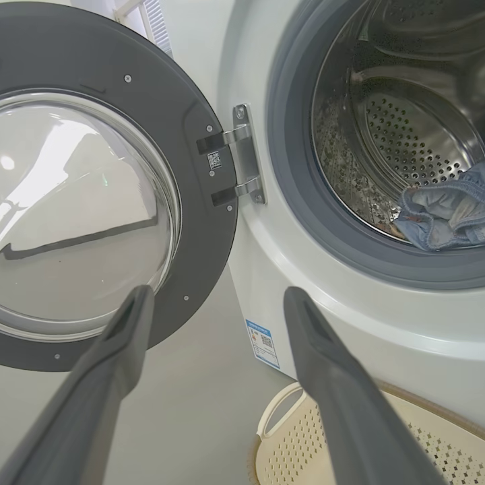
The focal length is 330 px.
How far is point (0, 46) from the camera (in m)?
0.335
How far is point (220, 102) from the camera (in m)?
0.446
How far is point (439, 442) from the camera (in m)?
0.426
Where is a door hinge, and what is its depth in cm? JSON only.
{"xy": [244, 154], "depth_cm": 45.5}
